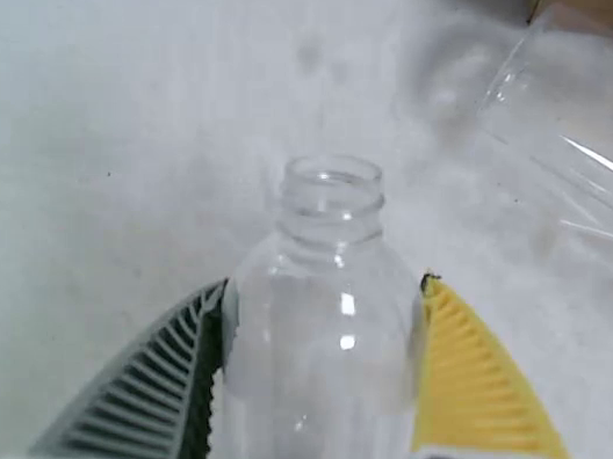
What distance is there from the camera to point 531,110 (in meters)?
0.172

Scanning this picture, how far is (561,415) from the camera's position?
0.153 metres

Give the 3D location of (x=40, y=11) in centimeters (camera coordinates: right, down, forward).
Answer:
(-11.8, -9.7, 22.7)

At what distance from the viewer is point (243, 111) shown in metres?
0.195

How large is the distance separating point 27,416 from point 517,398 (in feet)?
0.568

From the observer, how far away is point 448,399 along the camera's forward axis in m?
0.095

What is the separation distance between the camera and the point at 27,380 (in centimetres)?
19.3

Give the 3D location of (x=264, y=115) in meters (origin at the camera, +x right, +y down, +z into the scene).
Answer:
(-0.016, -0.042, 0.192)

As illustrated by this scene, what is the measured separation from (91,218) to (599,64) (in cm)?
18.6

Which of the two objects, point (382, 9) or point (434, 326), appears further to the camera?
point (382, 9)

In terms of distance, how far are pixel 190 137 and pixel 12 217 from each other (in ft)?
0.266

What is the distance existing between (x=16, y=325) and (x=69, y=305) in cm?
2.3

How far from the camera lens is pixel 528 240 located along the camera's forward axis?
16.4 centimetres

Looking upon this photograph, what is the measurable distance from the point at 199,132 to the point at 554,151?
12.3 centimetres

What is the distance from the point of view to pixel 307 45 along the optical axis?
0.638ft

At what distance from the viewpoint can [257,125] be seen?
0.630 feet

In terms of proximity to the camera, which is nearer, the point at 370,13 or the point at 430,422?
the point at 430,422

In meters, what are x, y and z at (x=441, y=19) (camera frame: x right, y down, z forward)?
(0.047, -0.074, 0.185)

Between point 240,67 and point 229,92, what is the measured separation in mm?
11

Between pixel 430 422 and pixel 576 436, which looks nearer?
pixel 430 422

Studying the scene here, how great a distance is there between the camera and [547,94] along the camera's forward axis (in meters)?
0.171
